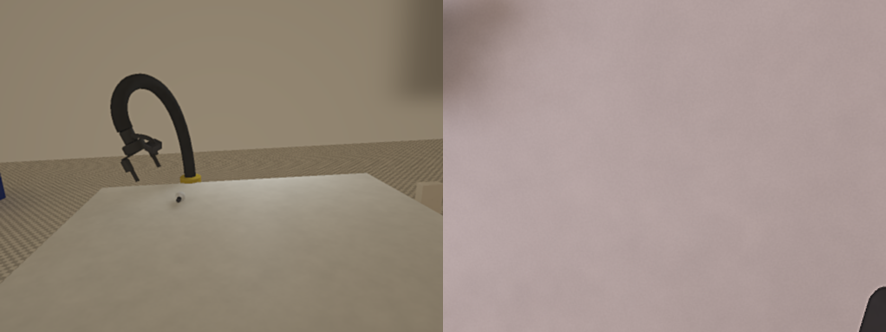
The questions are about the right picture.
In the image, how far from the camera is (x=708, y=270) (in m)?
0.237

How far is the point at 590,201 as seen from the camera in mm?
235

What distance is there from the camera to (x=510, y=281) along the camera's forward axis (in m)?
0.252

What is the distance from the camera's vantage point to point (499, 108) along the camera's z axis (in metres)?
0.229

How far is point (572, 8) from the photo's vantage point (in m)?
0.214
